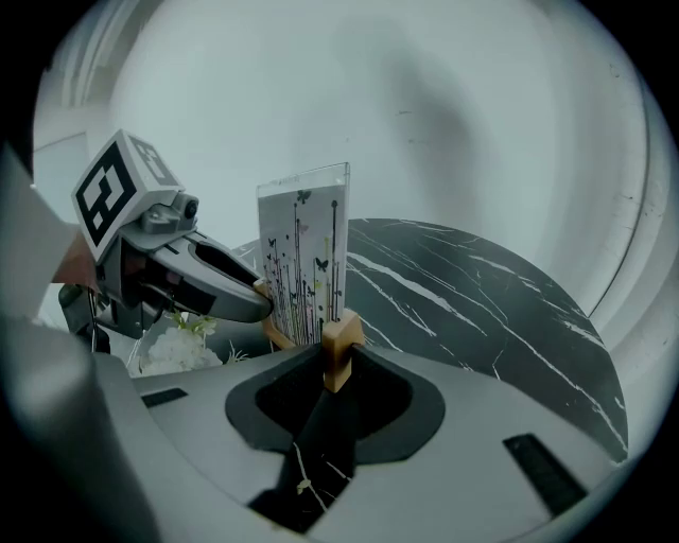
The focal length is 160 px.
depth reading for the panel located at (305, 256)	11.3 cm
depth reading for the spot at pixel (267, 307)	13.6 cm
depth reading for the spot at pixel (319, 284)	11.2 cm
